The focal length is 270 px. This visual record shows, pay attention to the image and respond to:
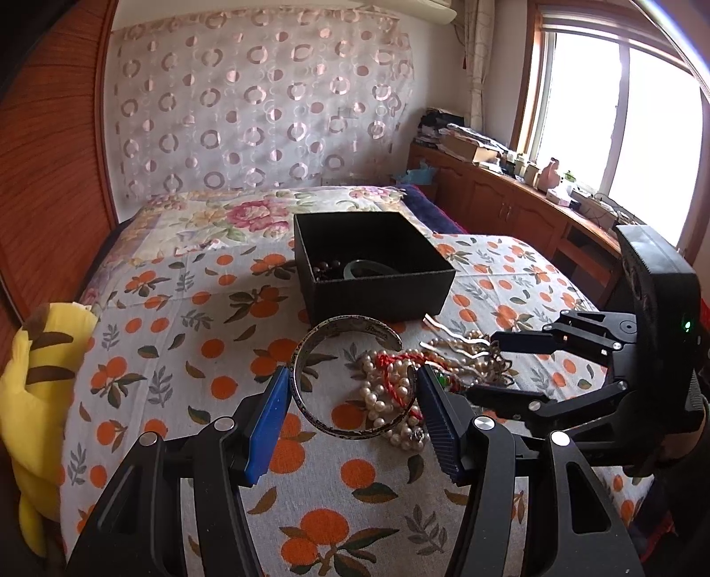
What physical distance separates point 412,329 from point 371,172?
6.935 feet

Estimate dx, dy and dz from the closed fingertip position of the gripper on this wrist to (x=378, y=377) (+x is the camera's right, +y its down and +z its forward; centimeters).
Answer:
(1.7, 1.9, 5.9)

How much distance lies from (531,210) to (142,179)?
2.565m

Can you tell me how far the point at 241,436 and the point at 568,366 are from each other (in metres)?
0.314

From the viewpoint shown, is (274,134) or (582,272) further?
(274,134)

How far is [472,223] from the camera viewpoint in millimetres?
1626

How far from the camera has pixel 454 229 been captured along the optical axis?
3.663ft

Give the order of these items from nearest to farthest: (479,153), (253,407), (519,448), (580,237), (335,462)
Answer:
(519,448)
(253,407)
(335,462)
(580,237)
(479,153)

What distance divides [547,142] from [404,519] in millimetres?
2214

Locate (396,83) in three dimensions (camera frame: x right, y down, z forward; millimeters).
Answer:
(326, -1709, 1612)

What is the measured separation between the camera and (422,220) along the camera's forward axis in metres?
1.187

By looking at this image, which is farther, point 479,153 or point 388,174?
point 388,174

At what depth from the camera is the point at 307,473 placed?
14.3 centimetres

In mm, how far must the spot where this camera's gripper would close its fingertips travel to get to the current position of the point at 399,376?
70

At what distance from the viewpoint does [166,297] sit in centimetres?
24.4

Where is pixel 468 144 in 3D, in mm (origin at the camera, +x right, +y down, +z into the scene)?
(759, -1054, 1491)

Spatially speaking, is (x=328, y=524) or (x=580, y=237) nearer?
(x=328, y=524)

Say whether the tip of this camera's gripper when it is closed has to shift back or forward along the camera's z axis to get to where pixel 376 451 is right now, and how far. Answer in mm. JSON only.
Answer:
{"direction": "forward", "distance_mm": 29}

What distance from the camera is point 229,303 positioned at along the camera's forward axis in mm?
248

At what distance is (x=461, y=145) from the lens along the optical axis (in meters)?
1.561

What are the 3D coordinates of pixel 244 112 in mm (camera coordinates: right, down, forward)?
(-770, -1325, 1448)

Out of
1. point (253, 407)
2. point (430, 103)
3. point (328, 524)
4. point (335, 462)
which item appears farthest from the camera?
point (430, 103)

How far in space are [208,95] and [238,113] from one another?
0.930 feet

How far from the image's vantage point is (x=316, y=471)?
0.476 ft

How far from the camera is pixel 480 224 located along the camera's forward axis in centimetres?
156.2

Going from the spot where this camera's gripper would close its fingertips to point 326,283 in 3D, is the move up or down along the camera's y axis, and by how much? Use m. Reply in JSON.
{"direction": "up", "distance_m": 0.048}

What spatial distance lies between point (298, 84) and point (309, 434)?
2098 millimetres
